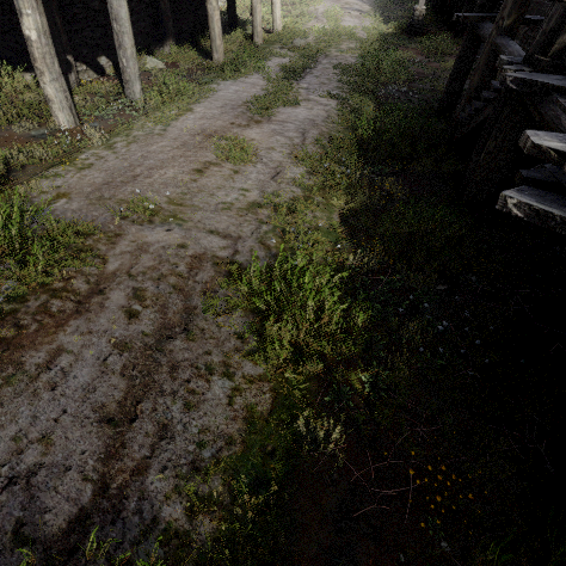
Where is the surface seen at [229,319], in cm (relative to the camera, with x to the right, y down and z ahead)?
(-53, 35, 387)

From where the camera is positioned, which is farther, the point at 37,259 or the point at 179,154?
the point at 179,154

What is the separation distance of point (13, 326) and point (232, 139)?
507 centimetres

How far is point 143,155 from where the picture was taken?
21.2 ft

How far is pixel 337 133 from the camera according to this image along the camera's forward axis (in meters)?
7.97

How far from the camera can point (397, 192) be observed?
20.8ft

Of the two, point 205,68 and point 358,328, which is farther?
point 205,68

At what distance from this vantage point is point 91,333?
364cm

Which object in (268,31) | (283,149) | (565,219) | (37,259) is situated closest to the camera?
(565,219)

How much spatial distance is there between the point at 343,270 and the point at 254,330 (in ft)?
4.95

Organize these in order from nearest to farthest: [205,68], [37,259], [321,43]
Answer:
[37,259] → [205,68] → [321,43]

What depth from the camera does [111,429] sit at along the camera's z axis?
296 cm

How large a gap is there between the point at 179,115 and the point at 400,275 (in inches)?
238

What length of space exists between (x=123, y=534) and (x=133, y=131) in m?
7.02

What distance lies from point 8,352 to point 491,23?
9811 mm

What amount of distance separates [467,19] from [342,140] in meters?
3.82

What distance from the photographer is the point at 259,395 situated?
334 cm

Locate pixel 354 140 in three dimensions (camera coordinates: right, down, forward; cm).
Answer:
(144, -291, 755)

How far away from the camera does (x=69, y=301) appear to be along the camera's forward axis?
3928mm

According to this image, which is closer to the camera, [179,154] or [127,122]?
[179,154]

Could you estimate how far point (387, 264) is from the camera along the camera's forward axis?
16.4ft

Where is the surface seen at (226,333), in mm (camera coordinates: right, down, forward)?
(-546, 476, 3737)

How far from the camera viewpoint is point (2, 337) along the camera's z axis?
354 centimetres
